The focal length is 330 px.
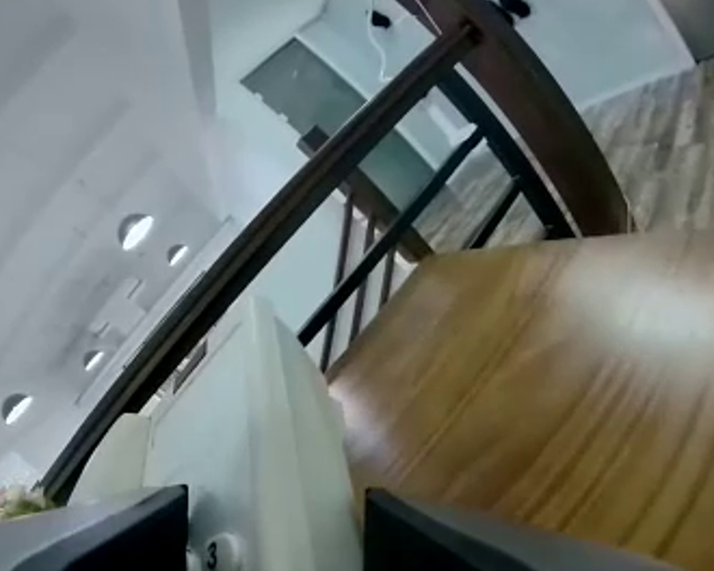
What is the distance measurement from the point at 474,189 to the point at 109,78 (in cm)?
447.0

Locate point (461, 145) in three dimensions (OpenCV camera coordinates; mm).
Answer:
(332, -431, 1013)

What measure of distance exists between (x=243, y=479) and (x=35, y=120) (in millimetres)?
4510

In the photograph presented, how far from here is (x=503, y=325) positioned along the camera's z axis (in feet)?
1.464

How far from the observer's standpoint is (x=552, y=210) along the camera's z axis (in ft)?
3.731

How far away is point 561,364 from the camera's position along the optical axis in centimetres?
33.0

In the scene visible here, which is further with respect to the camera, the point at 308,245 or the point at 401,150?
the point at 401,150

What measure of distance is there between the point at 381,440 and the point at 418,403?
0.242 feet

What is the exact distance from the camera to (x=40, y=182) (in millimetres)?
2856

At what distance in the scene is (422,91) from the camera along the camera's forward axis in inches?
36.31

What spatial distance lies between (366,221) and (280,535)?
7.925 ft

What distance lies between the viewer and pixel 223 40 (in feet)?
10.780

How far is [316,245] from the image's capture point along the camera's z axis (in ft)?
7.761

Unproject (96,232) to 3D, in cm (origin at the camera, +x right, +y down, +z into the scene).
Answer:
(-367.5, -90.1, 377.9)

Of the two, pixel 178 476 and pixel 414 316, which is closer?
pixel 178 476

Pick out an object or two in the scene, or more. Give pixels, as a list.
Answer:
- table [606, 396]

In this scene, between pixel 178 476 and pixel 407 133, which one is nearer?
pixel 178 476

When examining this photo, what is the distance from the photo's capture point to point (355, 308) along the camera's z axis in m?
2.279
